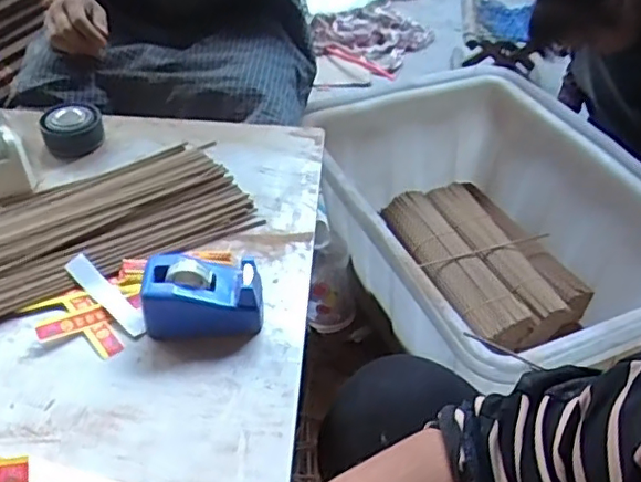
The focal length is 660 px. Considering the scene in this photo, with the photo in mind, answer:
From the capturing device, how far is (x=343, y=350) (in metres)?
1.076

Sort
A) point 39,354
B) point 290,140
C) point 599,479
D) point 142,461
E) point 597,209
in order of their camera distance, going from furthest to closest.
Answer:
point 597,209 → point 290,140 → point 39,354 → point 142,461 → point 599,479

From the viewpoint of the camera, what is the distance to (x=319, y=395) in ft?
3.252

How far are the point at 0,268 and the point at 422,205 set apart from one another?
27.50 inches

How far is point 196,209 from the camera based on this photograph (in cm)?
67.0

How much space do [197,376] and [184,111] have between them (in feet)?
1.353

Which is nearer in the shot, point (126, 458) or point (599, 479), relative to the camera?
point (599, 479)

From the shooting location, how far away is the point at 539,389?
0.328 m

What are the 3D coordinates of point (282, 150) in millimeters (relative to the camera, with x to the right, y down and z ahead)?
(-45, -106, 770)

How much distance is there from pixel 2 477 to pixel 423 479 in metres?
0.288

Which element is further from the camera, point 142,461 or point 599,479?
point 142,461

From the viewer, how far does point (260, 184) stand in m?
0.719

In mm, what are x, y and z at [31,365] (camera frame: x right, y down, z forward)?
(-235, 101, 534)

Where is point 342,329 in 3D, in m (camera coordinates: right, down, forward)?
(0.036, 0.147, 1.089)

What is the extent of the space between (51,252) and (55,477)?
0.229 m

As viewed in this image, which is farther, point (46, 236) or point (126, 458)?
point (46, 236)

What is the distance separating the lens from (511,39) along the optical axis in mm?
1564

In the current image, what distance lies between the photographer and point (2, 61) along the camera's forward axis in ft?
3.498

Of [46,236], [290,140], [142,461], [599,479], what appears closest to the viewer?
[599,479]

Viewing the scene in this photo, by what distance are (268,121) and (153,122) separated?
0.143m

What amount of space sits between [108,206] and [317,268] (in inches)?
16.71

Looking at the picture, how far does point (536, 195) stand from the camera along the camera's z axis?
1098 millimetres

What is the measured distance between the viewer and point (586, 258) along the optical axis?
1023 millimetres
